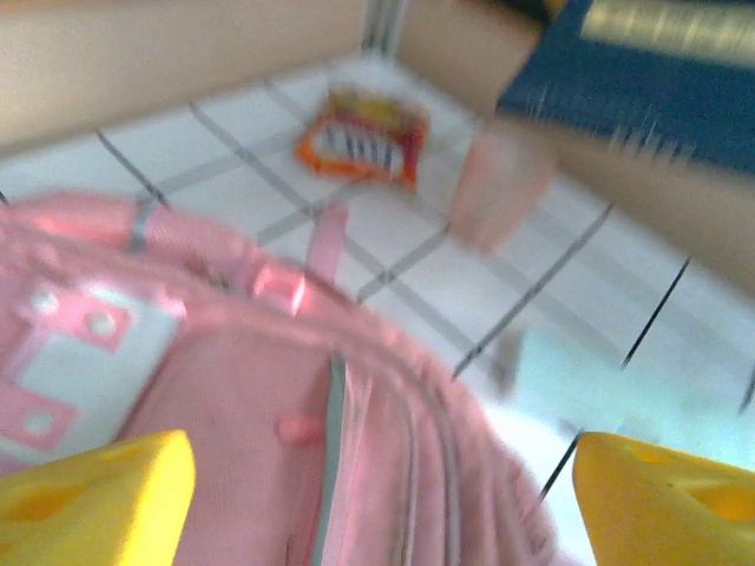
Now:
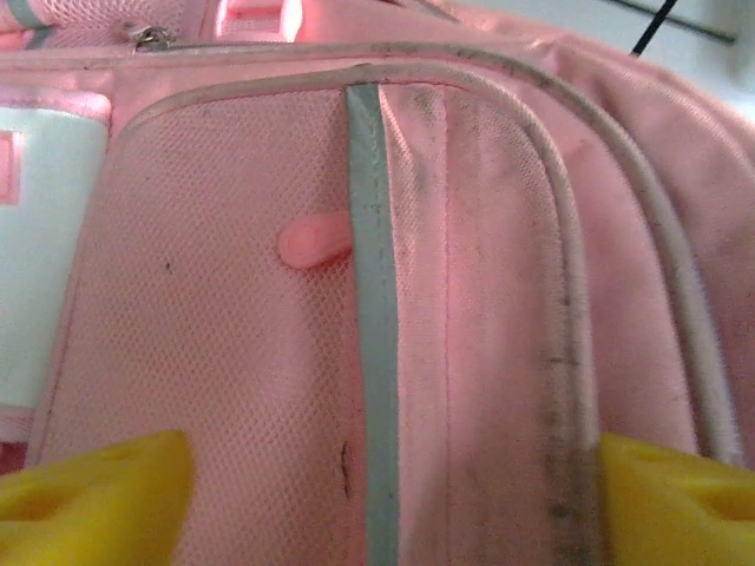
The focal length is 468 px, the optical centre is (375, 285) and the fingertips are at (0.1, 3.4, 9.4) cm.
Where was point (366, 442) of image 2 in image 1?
[313, 537]
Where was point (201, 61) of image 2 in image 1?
[246, 307]
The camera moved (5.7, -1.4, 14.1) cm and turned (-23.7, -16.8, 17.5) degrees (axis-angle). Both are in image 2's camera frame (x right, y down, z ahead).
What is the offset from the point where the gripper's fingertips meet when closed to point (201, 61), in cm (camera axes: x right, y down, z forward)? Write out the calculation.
In image 1: (246, 307)
Lens distortion: small
Corrected for the turn = (246, 307) rotated by (23.7, 16.8, -17.5) degrees = (365, 128)
Parallax in x = 365 - 201 = 164 px
Pixels from centre = 365 - 375 = -10 px
Depth = (focal length * move right - pixels from centre * move ahead) / parallax = (468 * 5.7 - (-10) * 14.1) / 164 = (2667.6 - (-141)) / 164 = 2808.6 / 164 = 17.1 cm
Right of the camera = (x - centre x) * depth / focal length = (201 - 375) * 17.1 / 468 = -6.4 cm
Down from the camera = (y - centre y) * depth / focal length = (61 - 285) * 17.1 / 468 = -8.2 cm
From the fingertips = (right, down, depth) - fingertips = (-6.4, -8.2, 17.1) - (0.1, 3.4, 9.4) = (-6.5, -11.6, 7.7) cm
Would closing now pinch that exact spot? no
